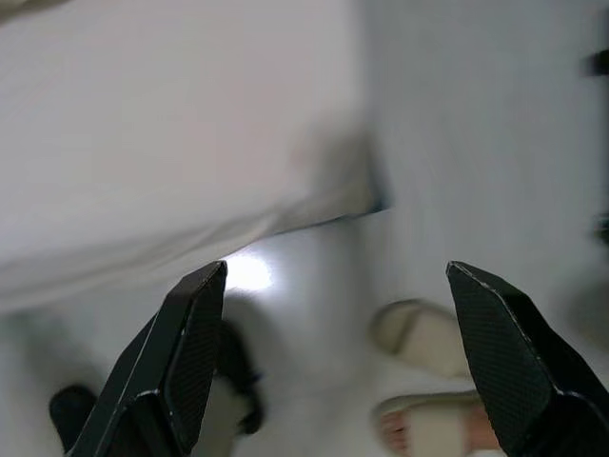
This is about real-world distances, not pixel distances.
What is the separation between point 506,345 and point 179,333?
68mm

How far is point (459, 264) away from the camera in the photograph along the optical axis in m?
0.109

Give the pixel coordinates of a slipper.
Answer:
(423,419)

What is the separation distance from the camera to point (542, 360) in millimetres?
70

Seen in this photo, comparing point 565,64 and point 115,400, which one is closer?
point 115,400

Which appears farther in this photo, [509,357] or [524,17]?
[524,17]

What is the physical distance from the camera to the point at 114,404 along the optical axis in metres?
0.065

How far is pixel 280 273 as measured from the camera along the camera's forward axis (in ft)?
2.020

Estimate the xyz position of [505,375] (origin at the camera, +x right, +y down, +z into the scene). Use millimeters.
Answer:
(42, 32, 81)

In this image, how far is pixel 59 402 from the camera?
0.591m

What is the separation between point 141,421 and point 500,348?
7.3 centimetres

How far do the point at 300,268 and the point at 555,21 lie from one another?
833mm

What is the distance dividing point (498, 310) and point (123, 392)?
7.6 centimetres

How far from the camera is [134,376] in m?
0.069

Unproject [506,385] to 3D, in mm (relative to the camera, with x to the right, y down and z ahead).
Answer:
(42, 34, 80)

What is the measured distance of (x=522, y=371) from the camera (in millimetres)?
75

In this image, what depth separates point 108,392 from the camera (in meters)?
0.068
